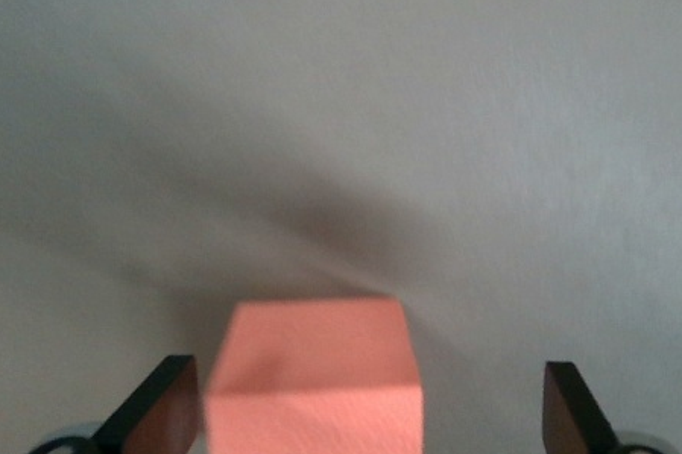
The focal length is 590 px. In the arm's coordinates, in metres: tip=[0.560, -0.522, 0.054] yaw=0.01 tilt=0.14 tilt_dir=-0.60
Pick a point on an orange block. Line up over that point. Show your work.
Orange block: pixel (316, 406)
Spot straight below the gripper: (371, 390)
Gap right in the picture ~ -0.015 m
Gap up in the picture ~ -0.002 m
Picture right, in the arm's axes = (cos(yaw), sin(yaw)) = (cos(0.01), sin(0.01)) = (1.000, 0.010)
Picture up, in the arm's axes = (-sin(yaw), cos(yaw)) = (-0.010, 1.000)
Move = gap right * picture right + gap up * picture up = -0.015 * (1.000, 0.010) + (-0.002) * (-0.010, 1.000) = (-0.015, -0.002) m
New position = tip + move = (0.560, -0.522) + (-0.015, -0.002) = (0.545, -0.524) m
Distance to move = sqrt((-0.015)**2 + (-0.002)**2) = 0.015 m
Lined up before the move (within 0.02 m)? 0.015 < 0.02, so yes
